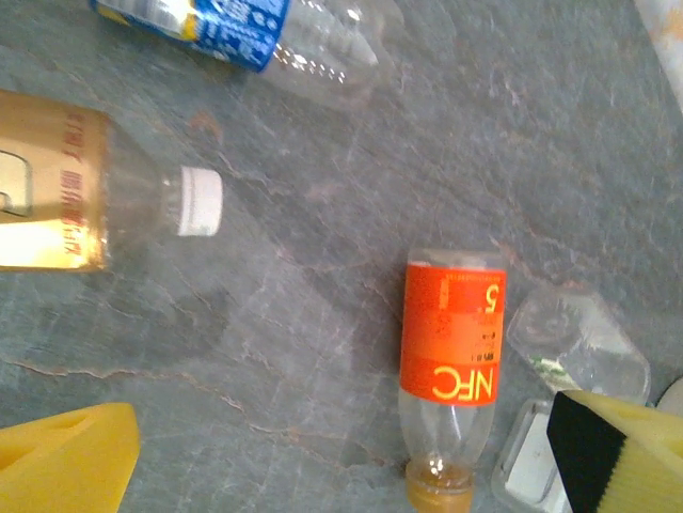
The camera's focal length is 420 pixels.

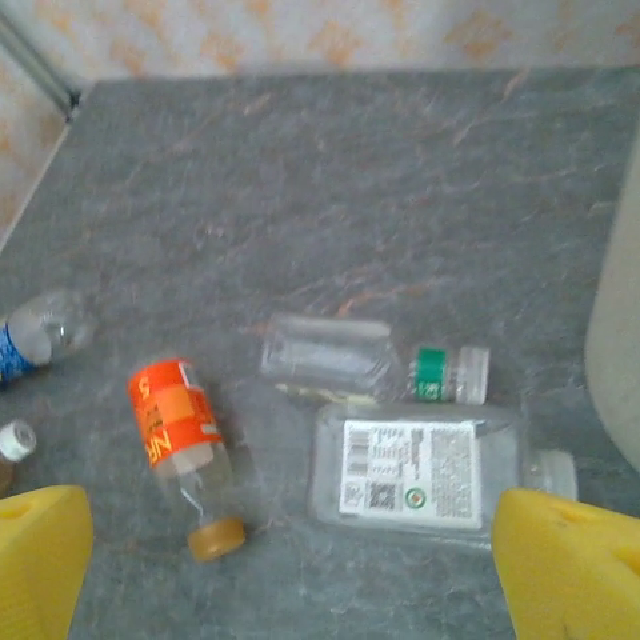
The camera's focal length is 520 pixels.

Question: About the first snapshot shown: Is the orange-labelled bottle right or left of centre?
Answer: Right.

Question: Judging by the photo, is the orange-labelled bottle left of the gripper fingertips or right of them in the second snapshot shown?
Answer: Left.

